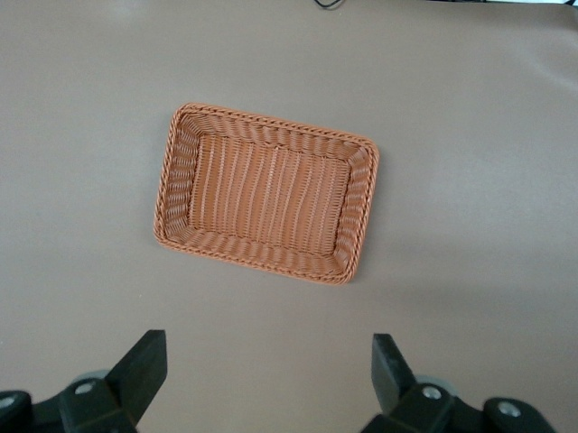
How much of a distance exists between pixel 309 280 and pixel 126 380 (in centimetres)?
47.1

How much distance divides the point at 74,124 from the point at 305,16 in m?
0.46

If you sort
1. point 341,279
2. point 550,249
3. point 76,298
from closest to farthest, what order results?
1. point 341,279
2. point 550,249
3. point 76,298

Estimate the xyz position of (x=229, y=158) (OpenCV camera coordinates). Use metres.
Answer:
(-0.111, -0.111, 0.627)

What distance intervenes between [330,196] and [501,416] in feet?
1.76

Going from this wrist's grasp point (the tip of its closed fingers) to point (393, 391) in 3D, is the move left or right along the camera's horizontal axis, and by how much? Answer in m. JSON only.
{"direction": "right", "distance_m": 0.045}

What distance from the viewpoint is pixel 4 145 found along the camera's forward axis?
649mm

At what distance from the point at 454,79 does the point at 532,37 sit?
0.15 meters

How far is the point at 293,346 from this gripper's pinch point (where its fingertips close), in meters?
0.51

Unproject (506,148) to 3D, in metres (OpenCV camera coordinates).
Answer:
(0.374, -0.126, 0.606)

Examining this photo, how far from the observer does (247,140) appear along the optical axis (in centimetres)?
62.1

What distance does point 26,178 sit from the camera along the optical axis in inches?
25.60

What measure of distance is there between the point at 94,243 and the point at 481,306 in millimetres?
719

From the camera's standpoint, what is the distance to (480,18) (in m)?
0.60

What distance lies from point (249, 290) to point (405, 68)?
0.48 m

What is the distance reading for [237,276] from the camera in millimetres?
641

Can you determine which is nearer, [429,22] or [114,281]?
[429,22]

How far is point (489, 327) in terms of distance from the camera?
24.54 inches

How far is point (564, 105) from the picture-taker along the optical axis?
59.8 centimetres

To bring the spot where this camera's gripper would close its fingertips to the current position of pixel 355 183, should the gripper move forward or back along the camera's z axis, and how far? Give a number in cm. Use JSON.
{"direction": "forward", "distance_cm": 43.3}

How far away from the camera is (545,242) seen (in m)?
0.61

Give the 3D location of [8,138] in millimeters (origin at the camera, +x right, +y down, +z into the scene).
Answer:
(-529, -153, 648)

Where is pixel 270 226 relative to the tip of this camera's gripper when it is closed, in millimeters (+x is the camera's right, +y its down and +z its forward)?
(-28, -51, 467)

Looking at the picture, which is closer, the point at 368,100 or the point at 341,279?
the point at 341,279

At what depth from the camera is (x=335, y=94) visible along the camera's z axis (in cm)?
61.6

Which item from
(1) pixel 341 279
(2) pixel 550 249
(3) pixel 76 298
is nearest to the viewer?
(1) pixel 341 279
